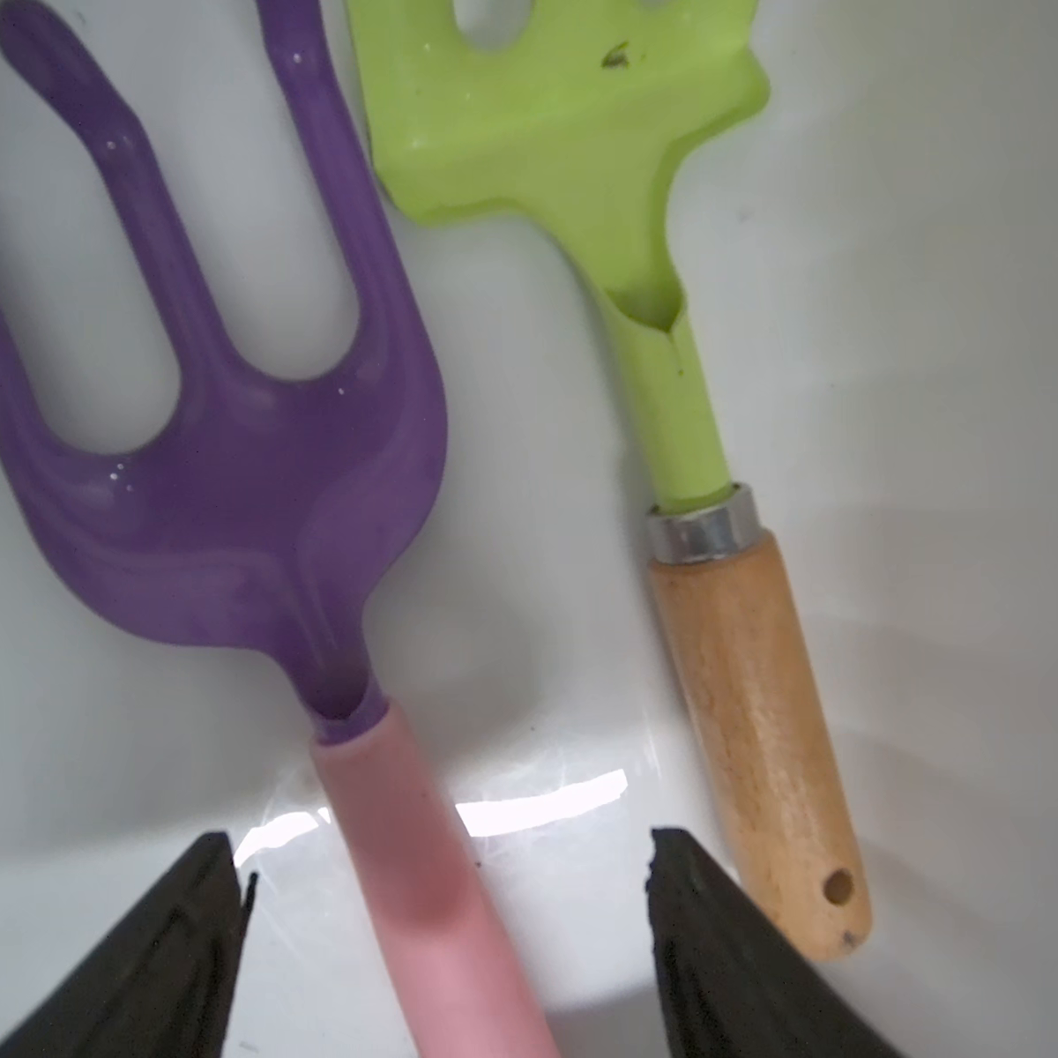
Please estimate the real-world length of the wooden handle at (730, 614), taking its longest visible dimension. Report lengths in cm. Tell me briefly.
Along its longest axis, the wooden handle at (730, 614) measures 7.7 cm.
